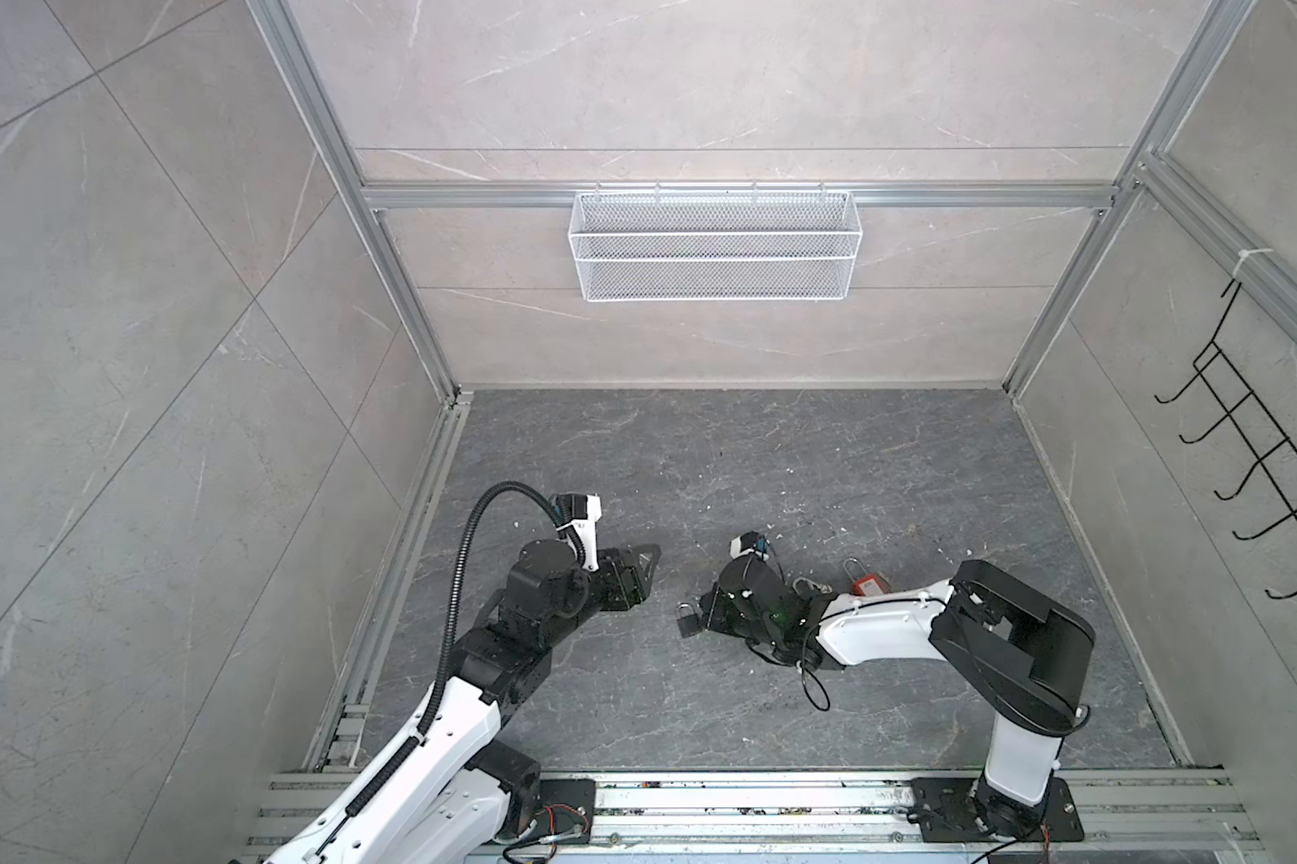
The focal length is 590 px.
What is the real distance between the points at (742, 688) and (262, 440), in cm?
71.6
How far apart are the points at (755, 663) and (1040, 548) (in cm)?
52.8
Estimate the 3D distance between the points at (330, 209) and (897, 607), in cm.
96.1
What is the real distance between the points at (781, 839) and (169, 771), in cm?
69.1
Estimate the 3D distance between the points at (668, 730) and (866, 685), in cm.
28.9
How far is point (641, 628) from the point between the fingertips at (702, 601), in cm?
10.1
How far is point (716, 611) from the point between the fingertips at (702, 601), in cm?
10.6
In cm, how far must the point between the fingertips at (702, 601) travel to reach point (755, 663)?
11.9
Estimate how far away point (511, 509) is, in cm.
105.2
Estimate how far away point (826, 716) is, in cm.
82.5
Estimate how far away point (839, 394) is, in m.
1.223
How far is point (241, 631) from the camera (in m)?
0.729
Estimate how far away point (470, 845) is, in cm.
59.9
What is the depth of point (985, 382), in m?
1.271
